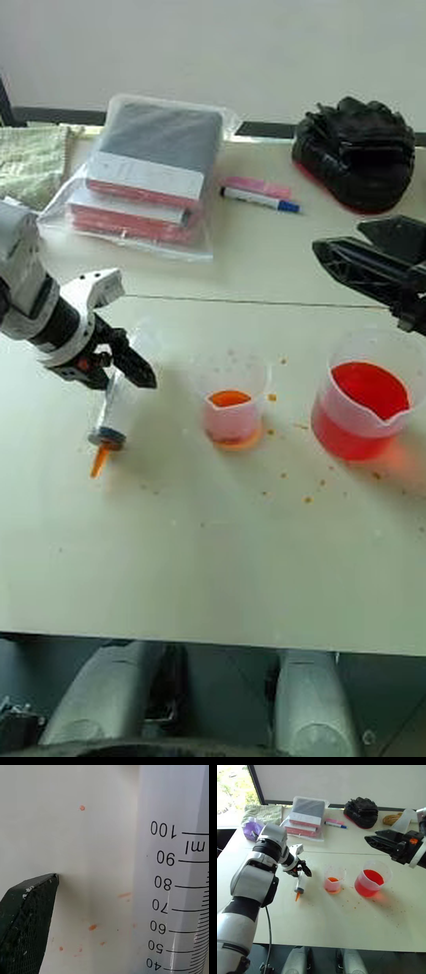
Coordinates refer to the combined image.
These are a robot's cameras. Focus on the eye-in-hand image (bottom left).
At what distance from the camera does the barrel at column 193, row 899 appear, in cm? 8.4 cm
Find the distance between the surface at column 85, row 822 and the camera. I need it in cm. 9.8 cm
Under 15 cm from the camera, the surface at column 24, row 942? Yes
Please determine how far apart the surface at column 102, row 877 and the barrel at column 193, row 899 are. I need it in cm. 4.0 cm
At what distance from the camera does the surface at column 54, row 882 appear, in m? 0.097 m
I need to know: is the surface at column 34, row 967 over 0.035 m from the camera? Yes
